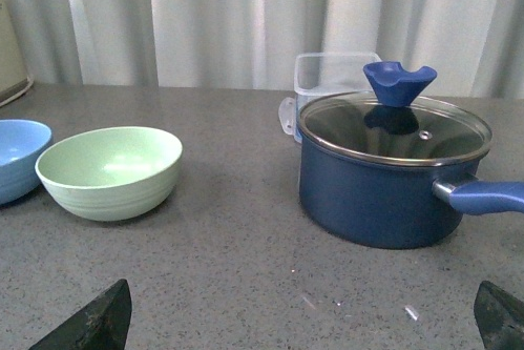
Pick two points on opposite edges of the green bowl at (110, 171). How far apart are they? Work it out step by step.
Physical span ~ 12.3 cm
Opposite edges: (36, 173), (177, 173)
Span in pixels = 177 - 36 = 141 px
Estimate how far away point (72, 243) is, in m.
0.370
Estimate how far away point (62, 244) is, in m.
0.370
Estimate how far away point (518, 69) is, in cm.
73.8
